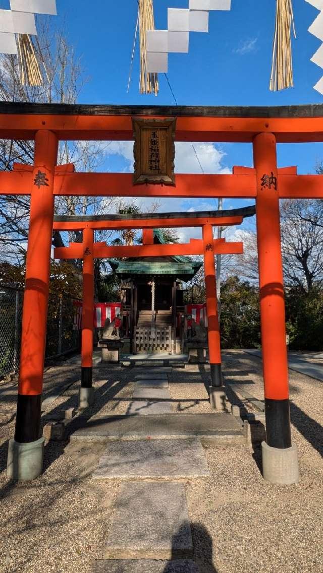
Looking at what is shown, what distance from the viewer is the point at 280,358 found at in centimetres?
337

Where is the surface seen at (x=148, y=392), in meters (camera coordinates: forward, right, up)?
(6.89, -0.28, -2.33)

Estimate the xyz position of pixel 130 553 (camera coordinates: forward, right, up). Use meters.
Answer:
(2.12, -0.21, -1.82)

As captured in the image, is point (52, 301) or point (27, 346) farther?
point (52, 301)

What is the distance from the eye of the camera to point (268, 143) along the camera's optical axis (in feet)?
11.9

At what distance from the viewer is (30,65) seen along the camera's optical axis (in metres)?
3.11

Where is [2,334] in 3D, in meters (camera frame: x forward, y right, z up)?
(7.89, -4.01, -1.22)

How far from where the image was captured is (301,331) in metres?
15.7

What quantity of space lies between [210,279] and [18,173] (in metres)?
4.00

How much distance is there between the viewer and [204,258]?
22.0ft

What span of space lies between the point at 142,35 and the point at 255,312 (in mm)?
16089

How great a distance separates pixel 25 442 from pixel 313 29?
480 centimetres

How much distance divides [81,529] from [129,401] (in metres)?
3.70

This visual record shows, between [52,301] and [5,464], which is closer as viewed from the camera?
[5,464]

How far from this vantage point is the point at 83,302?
612 centimetres

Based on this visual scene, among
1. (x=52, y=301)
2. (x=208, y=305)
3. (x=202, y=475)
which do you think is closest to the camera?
(x=202, y=475)

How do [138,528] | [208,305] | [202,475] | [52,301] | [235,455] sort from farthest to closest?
[52,301] → [208,305] → [235,455] → [202,475] → [138,528]

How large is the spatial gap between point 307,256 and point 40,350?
19.0 metres

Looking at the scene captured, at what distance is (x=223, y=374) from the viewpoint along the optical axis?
9.00 m

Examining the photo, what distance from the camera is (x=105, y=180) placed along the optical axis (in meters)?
3.78

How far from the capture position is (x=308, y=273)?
19.3 m

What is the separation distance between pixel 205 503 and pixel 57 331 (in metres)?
9.57

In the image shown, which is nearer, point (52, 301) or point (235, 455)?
point (235, 455)
